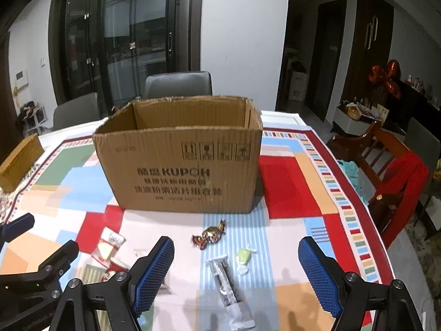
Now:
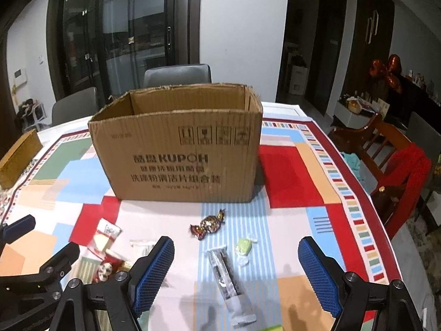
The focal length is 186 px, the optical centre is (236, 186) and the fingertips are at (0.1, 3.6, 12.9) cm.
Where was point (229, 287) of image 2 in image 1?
[229, 295]
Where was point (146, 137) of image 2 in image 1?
[150, 151]
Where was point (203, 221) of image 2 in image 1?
[205, 231]
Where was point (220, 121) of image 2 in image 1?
[222, 137]
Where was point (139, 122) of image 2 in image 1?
[143, 137]
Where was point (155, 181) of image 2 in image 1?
[158, 192]
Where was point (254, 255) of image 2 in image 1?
[253, 264]
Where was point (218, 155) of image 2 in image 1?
[219, 170]
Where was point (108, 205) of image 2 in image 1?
[111, 214]
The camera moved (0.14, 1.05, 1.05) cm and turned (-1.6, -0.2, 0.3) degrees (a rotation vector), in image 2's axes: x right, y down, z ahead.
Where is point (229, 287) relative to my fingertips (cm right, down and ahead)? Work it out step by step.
Match in image 1: (229, 295)
Lens distortion: too large to triangulate
Estimated depth: about 18.9 cm
Right of the camera: about -0.8 cm
Down from the camera: about 11.5 cm
From the fingertips = (right, down, depth) - fingertips = (-0.8, 11.5, 18.9) - (0.1, 3.6, 12.9) = (-0.9, 7.9, 6.0) cm
Between the fingers? no
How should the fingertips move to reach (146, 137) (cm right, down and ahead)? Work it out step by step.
Match in image 1: (150, 151)
Lens distortion: too large to triangulate
Estimated depth: about 19.8 cm
Right of the camera: about -10.7 cm
Down from the camera: about -5.9 cm
From the fingertips = (right, down, depth) - fingertips = (-10.7, -5.9, 19.8) - (0.1, 3.6, 12.9) = (-10.8, -9.5, 6.9) cm
Between the fingers? no
